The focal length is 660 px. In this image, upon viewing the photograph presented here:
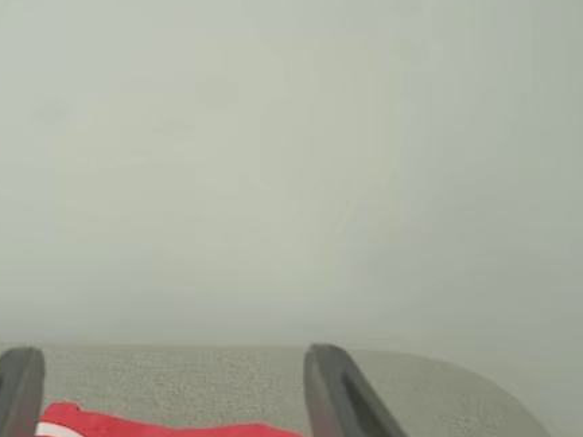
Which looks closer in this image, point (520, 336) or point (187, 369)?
point (187, 369)

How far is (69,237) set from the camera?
46.2cm

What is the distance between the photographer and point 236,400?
1.121ft

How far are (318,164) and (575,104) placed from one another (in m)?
0.169

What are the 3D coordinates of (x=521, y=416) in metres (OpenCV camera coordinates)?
(0.132, 0.114, 0.388)

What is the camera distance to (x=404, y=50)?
0.447 meters

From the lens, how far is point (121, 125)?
43.8cm

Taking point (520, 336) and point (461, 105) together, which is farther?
point (520, 336)

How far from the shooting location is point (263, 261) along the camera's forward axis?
1.617 feet

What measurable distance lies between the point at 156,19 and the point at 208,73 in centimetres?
4.4

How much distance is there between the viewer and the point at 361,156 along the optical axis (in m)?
0.472

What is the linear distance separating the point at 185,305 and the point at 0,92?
0.645 feet

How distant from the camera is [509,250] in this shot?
0.518m

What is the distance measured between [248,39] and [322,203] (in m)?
0.121

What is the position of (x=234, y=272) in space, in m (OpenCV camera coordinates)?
(-0.043, 0.039, 0.493)

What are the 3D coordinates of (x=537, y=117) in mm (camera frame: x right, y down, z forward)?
(158, -63, 478)

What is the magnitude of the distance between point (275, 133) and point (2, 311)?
0.796 feet

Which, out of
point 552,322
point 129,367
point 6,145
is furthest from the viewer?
point 552,322

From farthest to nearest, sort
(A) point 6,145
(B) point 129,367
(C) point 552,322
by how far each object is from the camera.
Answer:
(C) point 552,322 → (A) point 6,145 → (B) point 129,367

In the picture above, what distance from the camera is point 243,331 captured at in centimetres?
51.7

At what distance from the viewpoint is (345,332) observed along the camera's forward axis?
0.530m

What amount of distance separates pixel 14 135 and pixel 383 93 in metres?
0.240
